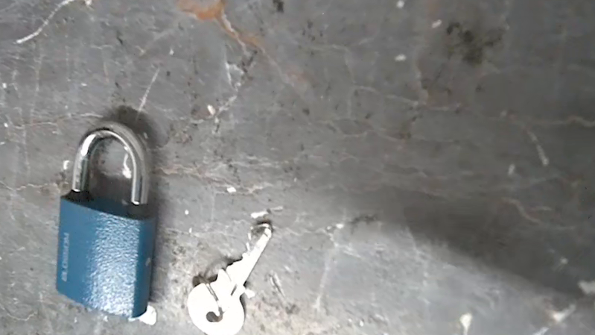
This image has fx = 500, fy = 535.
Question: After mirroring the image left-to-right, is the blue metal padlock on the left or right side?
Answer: right

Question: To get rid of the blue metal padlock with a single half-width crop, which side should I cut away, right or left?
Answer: left

